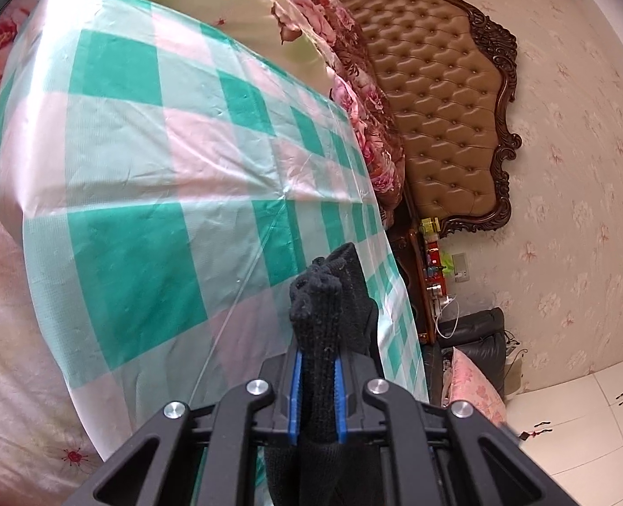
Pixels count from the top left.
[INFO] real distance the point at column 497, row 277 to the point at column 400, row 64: 1.32 m.
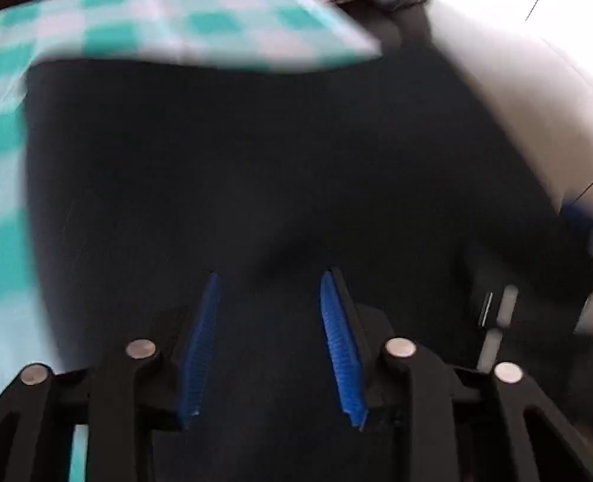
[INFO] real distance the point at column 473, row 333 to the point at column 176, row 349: 0.14 m.
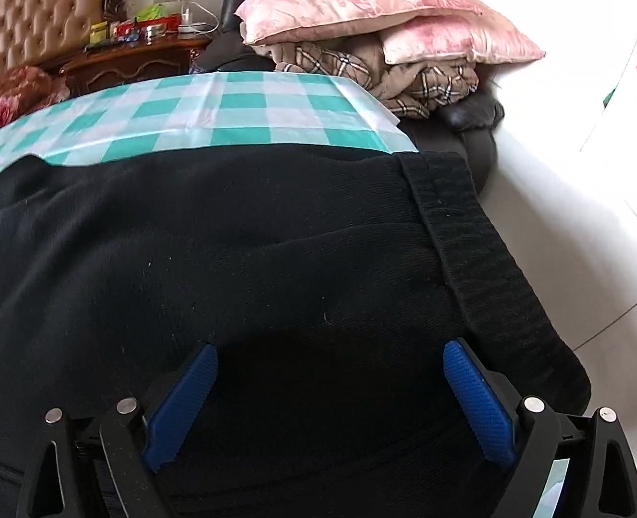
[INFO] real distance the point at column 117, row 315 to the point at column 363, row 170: 0.14 m.
